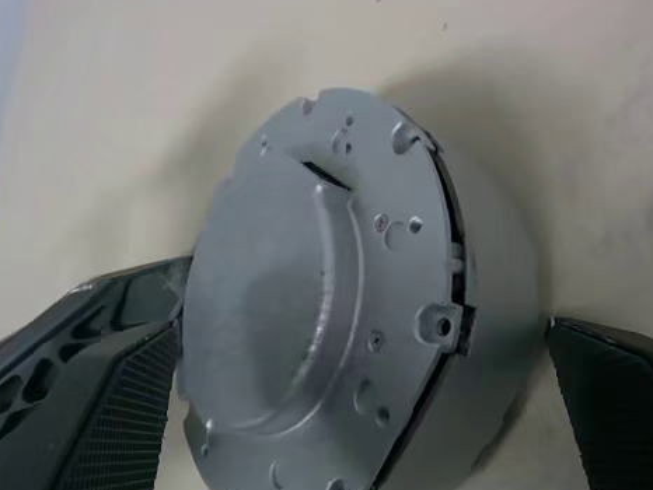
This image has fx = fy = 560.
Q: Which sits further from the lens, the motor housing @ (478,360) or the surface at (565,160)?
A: The surface at (565,160).
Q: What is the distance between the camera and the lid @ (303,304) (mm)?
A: Roughly 101 mm.
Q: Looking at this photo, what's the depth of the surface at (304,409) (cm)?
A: Roughly 9.5 cm.
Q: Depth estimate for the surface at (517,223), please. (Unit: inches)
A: Roughly 4.2 in.
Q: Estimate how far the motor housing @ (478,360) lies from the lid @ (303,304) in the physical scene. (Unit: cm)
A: Roughly 3.2 cm.
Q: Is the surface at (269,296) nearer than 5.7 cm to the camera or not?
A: No.
